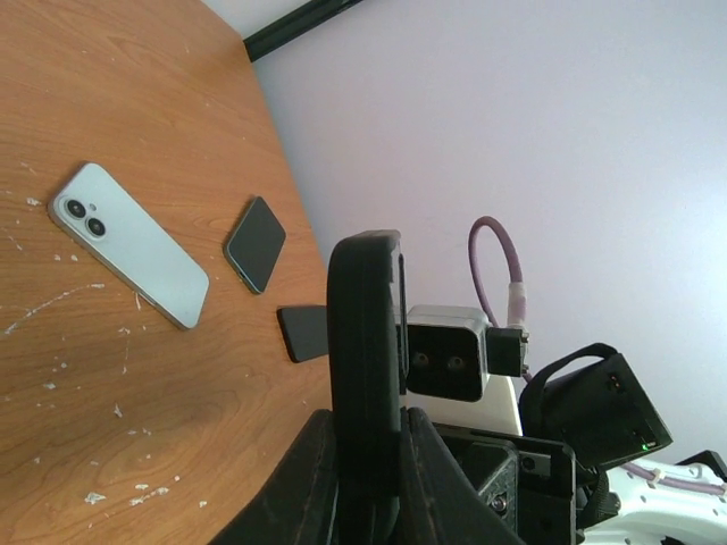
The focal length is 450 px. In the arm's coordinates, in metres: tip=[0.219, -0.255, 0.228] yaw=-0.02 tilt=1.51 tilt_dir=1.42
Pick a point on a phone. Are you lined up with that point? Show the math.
Phone: at (92, 209)
Spot straight below the gripper: left of the picture
Offset right in the picture ≈ -0.040 m (measured parallel to the ground, though from here the point appears right of the landing spot)
Offset up in the picture ≈ 0.237 m
Picture right, in the arm's axes = (cos(yaw), sin(yaw)) = (cos(-0.02), sin(-0.02)) = (1.000, -0.020)
Picture up, in the arm's axes = (-sin(yaw), cos(yaw)) = (0.020, 1.000)
Move = offset right × picture right + offset up × picture up = -0.040 × (1.000, -0.020) + 0.237 × (0.020, 1.000) = (-0.035, 0.238) m
New position = tip + move = (0.219, -0.255) + (-0.035, 0.238) = (0.184, -0.017) m
Distance to move = √((-0.035)² + 0.238²) = 0.241 m
Lined up (within 0.02 m)? 0.241 ≥ 0.02, so no
